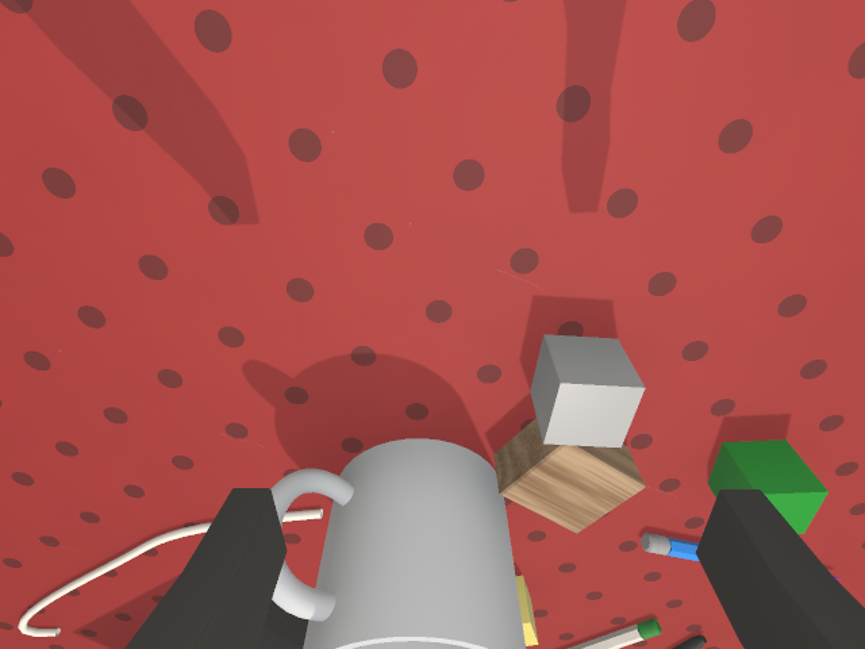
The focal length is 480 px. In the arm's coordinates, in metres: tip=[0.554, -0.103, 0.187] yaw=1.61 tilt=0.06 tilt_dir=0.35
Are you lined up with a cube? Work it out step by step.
Cube: at (584, 391)
Going straight down, the gripper lands at: (467, 323)
Error right in the picture ≈ 0.041 m
Error up in the picture ≈ -0.011 m
Picture right, in the arm's axes = (cos(yaw), sin(yaw)) = (cos(1.61), sin(1.61)) = (-0.039, 0.999)
Picture up, in the arm's axes = (-sin(yaw), cos(yaw)) = (-0.999, -0.039)
Move = error right × picture right + error up × picture up = 0.041 × (-0.039, 0.999) + (-0.011) × (-0.999, -0.039) = (0.009, 0.041) m
New position = tip + move = (0.554, -0.103) + (0.009, 0.041) = (0.563, -0.062) m
Length of the move = √(0.009² + 0.041²) = 0.042 m
Lined up (within 0.02 m)? 0.042 ≥ 0.02, so no
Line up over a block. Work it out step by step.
Block: at (565, 477)
Going straight down, the gripper lands at: (467, 323)
Error right in the picture ≈ 0.041 m
Error up in the picture ≈ -0.065 m
Picture right, in the arm's axes = (cos(yaw), sin(yaw)) = (cos(1.61), sin(1.61)) = (-0.039, 0.999)
Picture up, in the arm's axes = (-sin(yaw), cos(yaw)) = (-0.999, -0.039)
Move = error right × picture right + error up × picture up = 0.041 × (-0.039, 0.999) + (-0.065) × (-0.999, -0.039) = (0.063, 0.043) m
New position = tip + move = (0.554, -0.103) + (0.063, 0.043) = (0.617, -0.060) m
Length of the move = √(0.063² + 0.043²) = 0.076 m
Lined up before the move (within 0.02 m)? 0.076 ≥ 0.02, so no
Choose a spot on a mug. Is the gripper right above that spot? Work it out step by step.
Mug: at (407, 553)
Going straight down, the gripper lands at: (467, 323)
Error right in the picture ≈ -0.026 m
Error up in the picture ≈ -0.065 m
Picture right, in the arm's axes = (cos(yaw), sin(yaw)) = (cos(1.61), sin(1.61)) = (-0.039, 0.999)
Picture up, in the arm's axes = (-sin(yaw), cos(yaw)) = (-0.999, -0.039)
Move = error right × picture right + error up × picture up = -0.026 × (-0.039, 0.999) + (-0.065) × (-0.999, -0.039) = (0.066, -0.023) m
New position = tip + move = (0.554, -0.103) + (0.066, -0.023) = (0.620, -0.126) m
Length of the move = √(0.066² + (-0.023)²) = 0.070 m
Lined up (within 0.02 m)? 0.070 ≥ 0.02, so no
